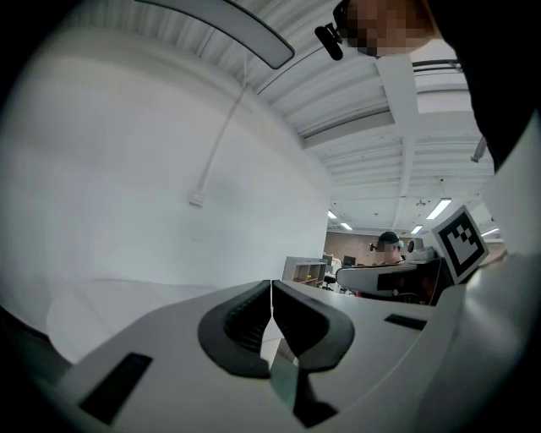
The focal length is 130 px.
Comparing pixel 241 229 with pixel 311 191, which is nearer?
pixel 241 229

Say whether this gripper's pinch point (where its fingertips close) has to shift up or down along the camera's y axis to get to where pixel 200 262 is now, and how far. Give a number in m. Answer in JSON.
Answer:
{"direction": "down", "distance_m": 0.249}

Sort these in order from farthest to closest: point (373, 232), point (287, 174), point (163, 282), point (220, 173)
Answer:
point (373, 232) → point (287, 174) → point (220, 173) → point (163, 282)

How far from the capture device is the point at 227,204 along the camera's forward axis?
89.0 cm

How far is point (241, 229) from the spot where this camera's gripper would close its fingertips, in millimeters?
885

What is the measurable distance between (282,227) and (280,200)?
10.72 inches

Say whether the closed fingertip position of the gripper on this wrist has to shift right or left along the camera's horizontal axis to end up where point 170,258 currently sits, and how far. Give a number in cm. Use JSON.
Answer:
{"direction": "left", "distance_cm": 60.9}

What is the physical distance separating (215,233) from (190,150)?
588 millimetres

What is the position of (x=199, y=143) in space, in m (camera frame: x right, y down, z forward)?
(-0.483, -0.501, 0.731)

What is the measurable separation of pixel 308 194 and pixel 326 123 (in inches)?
34.94

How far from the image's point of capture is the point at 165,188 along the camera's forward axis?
61.8cm

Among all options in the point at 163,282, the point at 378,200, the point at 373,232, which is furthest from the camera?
the point at 373,232

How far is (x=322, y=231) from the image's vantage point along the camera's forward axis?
1.895 meters

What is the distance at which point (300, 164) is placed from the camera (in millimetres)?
1471

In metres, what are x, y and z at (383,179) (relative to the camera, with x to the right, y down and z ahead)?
(1.887, -0.625, 1.680)

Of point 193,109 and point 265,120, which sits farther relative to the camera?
point 265,120

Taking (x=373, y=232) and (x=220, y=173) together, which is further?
(x=373, y=232)

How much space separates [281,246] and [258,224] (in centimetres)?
36.9

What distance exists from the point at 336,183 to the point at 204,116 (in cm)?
229.6

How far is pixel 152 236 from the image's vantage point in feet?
1.877

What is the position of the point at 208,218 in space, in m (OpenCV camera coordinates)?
(-0.411, 0.010, 0.799)

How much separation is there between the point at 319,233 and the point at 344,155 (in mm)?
1193

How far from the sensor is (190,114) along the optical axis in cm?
66.3

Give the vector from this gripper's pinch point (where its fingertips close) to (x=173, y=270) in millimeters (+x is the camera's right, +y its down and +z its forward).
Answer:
(-601, 274, 532)

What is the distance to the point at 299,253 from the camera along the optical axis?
4.869 feet

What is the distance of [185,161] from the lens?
686 millimetres

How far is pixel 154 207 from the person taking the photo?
1.903 feet
